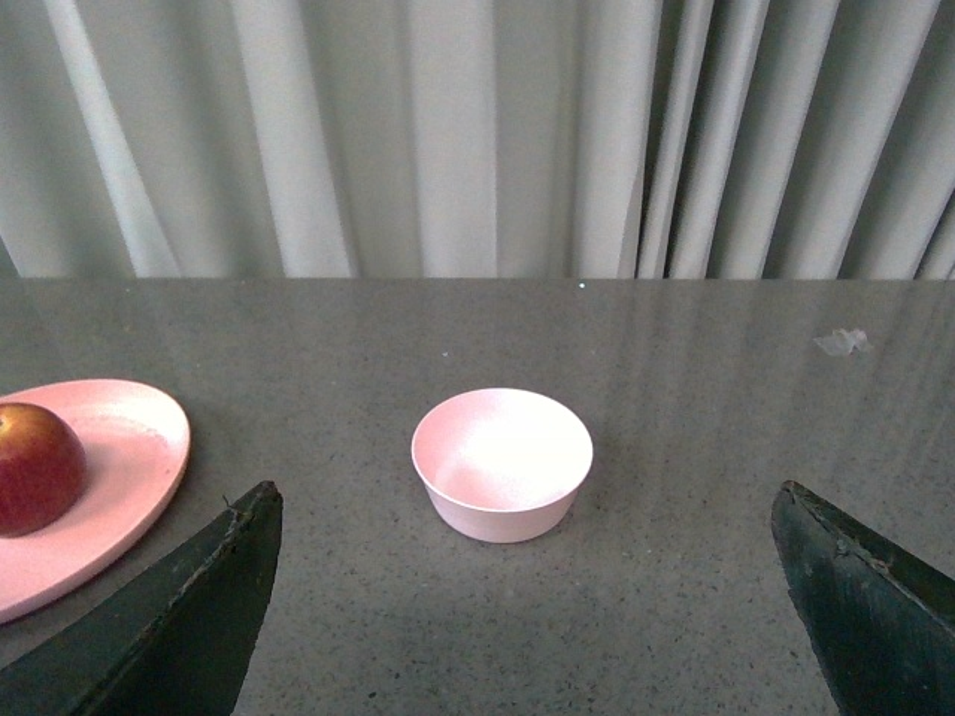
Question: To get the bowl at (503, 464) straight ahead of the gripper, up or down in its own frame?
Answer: To aim directly at the bowl at (503, 464), the end effector must shift, in its own frame, down.

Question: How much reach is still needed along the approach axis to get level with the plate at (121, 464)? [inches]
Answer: Ignoring sideways offset, the plate at (121, 464) is ahead of the fingertips along the gripper's pointing direction by 10.5 in.

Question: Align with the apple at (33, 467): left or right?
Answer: The lateral correction needed for the apple at (33, 467) is to the left.

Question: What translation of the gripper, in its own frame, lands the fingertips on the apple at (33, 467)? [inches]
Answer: The TCP reaches the apple at (33, 467) after a tool-frame translation of 11.4 in left, 6.8 in down and 8.3 in forward.

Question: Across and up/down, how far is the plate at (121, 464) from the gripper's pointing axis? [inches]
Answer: Aligning the claw with the plate at (121, 464) in gripper coordinates takes 10.8 in left and 8.5 in down.

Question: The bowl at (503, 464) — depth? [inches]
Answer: The distance from the camera to the bowl at (503, 464) is 17.6 in.

